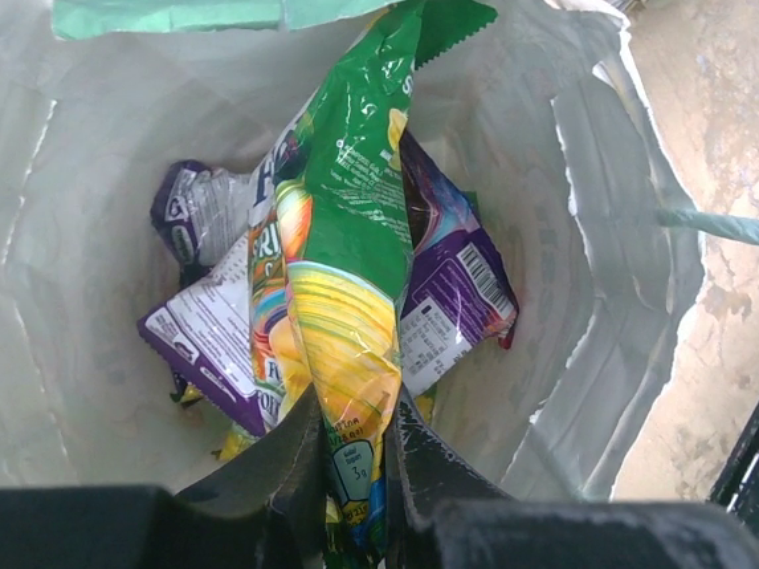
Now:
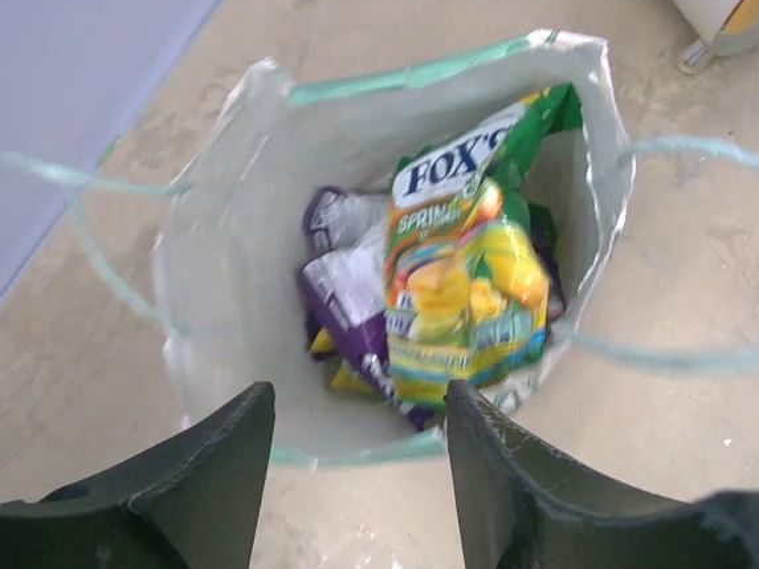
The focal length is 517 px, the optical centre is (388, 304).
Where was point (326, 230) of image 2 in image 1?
[188, 223]
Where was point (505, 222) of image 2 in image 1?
moved
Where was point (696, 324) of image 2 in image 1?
hidden
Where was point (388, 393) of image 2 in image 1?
hidden
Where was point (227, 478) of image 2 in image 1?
on the gripper
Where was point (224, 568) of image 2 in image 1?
on the gripper
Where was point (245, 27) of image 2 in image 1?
out of view
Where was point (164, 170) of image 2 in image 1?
out of view
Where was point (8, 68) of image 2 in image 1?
out of view
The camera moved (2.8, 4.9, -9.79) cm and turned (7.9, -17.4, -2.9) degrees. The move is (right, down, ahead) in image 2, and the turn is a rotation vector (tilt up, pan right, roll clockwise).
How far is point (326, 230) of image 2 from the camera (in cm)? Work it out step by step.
In image 1: (188, 223)
Lens distortion: small
Corrected for the turn = (188, 223) rotated by (-7.9, 17.4, 2.9) degrees = (358, 293)
Disparity in y = 293 - 230 = 63 px
Pixels from centre = 293 - 304 = -11 px
Depth = (focal length * move down - pixels from centre * move ahead) / disparity = (517 * 4.9 - (-11) * (-9.79)) / 63 = (2533.3 - 107.69) / 63 = 2425.61 / 63 = 38.5 cm
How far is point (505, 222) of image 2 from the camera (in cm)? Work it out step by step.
In image 1: it moved, so can't triangulate
Depth by eye: about 22.1 cm
